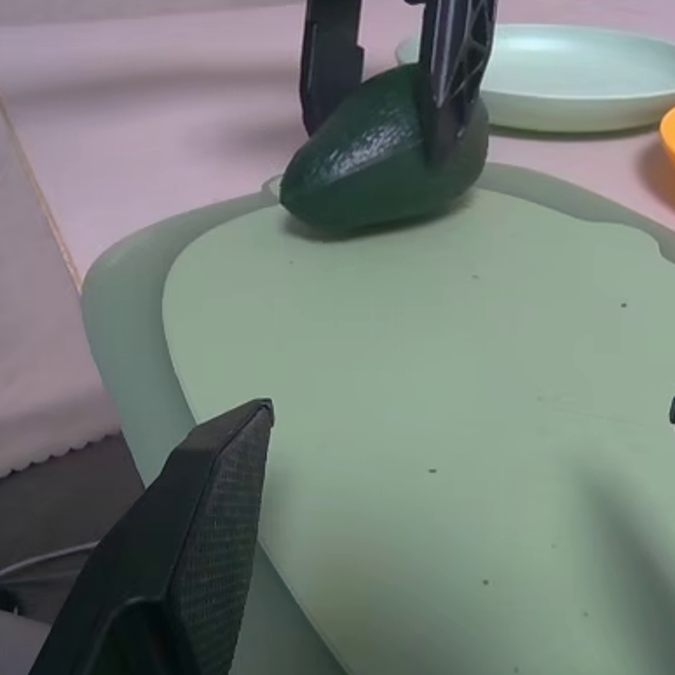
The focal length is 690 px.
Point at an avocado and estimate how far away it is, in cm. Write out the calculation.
Location: (361, 173)
Edge pixels: (337, 109), (441, 212)
Span in pixels = sqrt((441 - 337)^2 + (212 - 109)^2) = 146 px
Real span: about 5.6 cm
Distance from the camera = focal length * real span / span in pixels = 690 * 5.6 / 146 = 26.5 cm
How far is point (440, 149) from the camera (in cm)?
25.5
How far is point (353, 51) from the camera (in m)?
0.297
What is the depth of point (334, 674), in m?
0.132
